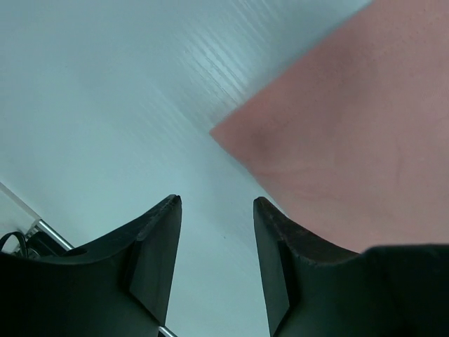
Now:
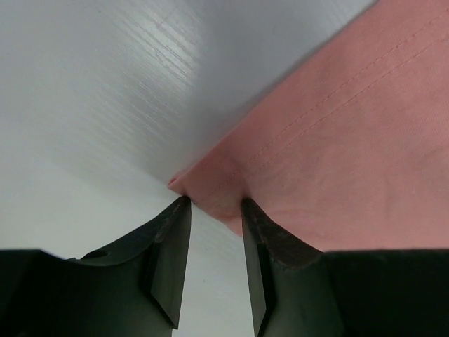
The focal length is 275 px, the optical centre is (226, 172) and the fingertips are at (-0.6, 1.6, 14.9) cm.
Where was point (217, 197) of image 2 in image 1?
[246, 148]
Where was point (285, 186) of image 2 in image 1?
[307, 142]
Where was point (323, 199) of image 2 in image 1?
[339, 159]
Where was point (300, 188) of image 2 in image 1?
[319, 145]
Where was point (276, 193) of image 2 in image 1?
[295, 150]
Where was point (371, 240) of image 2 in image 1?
[381, 204]
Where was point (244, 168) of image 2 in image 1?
[268, 125]
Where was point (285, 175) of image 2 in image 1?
[308, 131]
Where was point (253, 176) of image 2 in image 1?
[276, 133]
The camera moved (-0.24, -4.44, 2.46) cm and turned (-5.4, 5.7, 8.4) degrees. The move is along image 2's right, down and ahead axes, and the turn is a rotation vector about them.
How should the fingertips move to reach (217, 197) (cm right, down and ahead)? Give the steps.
Same point in image 1: (246, 148)
Lens distortion: small
Without the rotation = (246, 148) rotated by (5.4, -5.7, -8.4) degrees = (213, 121)
Parallax in y = 121 - 197 = -76 px
Pixels from centre = 121 - 172 = -51 px
Depth = (focal length * move down - pixels from centre * move ahead) / parallax = (275 * (-4.44) - (-51) * 2.46) / (-76) = (-1221 - (-125.46)) / (-76) = -1095.54 / (-76) = 14.4 cm
Right of the camera = (x - centre x) * depth / focal length = (217 - 226) * 14.4 / 275 = -0.5 cm
Down from the camera = (y - centre y) * depth / focal length = (197 - 172) * 14.4 / 275 = 1.3 cm
Offset = (right, down, depth) - fingertips = (-0.5, 1.3, 14.4) - (-0.6, 1.6, 14.9) = (0.1, -0.3, -0.5) cm
Is that point where the fingertips would close? yes
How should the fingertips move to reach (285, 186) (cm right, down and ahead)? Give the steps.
Same point in image 1: (307, 142)
Lens distortion: small
Without the rotation = (307, 142) rotated by (5.4, -5.7, -8.4) degrees = (272, 107)
Parallax in y = 107 - 186 = -79 px
Pixels from centre = 107 - 172 = -65 px
Depth = (focal length * move down - pixels from centre * move ahead) / parallax = (275 * (-4.44) - (-65) * 2.46) / (-79) = (-1221 - (-159.9)) / (-79) = -1061.1 / (-79) = 13.4 cm
Right of the camera = (x - centre x) * depth / focal length = (285 - 226) * 13.4 / 275 = 2.9 cm
Down from the camera = (y - centre y) * depth / focal length = (186 - 172) * 13.4 / 275 = 0.7 cm
Offset = (right, down, depth) - fingertips = (2.9, 0.7, 13.4) - (-0.6, 1.6, 14.9) = (3.5, -0.9, -1.5) cm
Is that point where the fingertips would close? maybe
